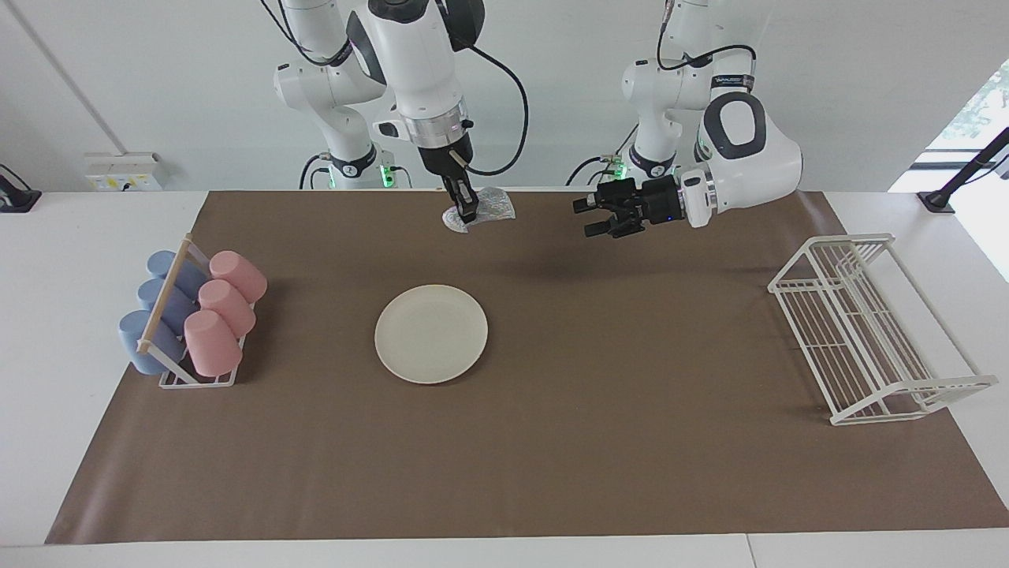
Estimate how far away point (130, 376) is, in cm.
92.0
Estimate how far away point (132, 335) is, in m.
0.801
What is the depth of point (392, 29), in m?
0.518
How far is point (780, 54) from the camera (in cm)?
164.7
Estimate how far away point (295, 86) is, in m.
1.077
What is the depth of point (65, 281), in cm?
105.2
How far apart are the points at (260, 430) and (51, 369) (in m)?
0.445
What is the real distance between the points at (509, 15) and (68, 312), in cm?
137.6
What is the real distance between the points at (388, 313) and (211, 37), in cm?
119.2
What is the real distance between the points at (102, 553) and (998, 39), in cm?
276.5
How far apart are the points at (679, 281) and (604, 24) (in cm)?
93.9
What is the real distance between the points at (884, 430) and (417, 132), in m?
0.984
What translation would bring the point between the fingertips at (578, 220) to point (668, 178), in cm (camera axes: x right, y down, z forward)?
13.2, -5.8, -6.7
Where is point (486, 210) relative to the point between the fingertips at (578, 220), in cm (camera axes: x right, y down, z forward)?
-15.8, -1.0, -5.0
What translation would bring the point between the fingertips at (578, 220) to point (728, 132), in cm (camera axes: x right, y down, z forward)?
20.6, -11.7, -11.5
